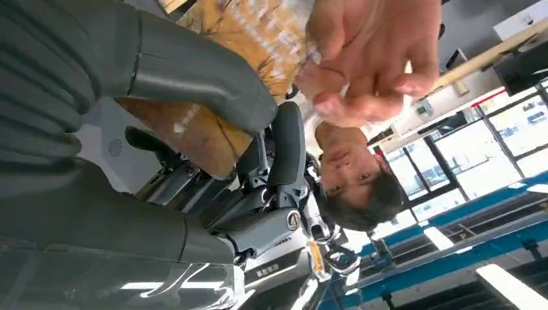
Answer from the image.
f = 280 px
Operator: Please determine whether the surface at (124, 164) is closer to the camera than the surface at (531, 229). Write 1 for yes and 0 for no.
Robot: 1
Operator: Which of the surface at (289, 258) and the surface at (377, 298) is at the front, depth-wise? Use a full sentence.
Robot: Between the surface at (289, 258) and the surface at (377, 298), the one more in the foreground is the surface at (377, 298).
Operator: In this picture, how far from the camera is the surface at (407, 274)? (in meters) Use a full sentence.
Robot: The camera sees the surface at (407, 274) at a depth of 4.09 m.
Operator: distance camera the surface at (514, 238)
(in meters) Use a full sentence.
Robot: The camera is separated from the surface at (514, 238) by 3.67 m.
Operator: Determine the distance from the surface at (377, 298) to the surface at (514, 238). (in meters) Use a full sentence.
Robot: The straight-line distance between the surface at (377, 298) and the surface at (514, 238) is 1.99 m.
